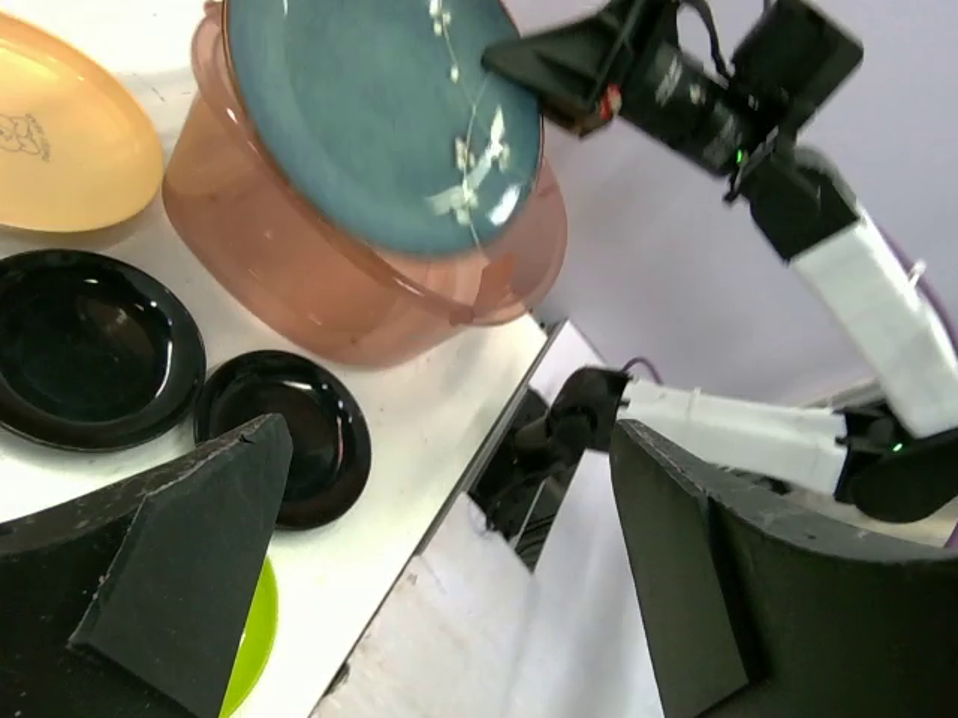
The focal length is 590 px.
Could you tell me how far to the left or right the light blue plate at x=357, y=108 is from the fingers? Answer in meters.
Left 0.056 meters

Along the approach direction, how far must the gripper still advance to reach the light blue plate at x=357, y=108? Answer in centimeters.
~22.4 centimeters

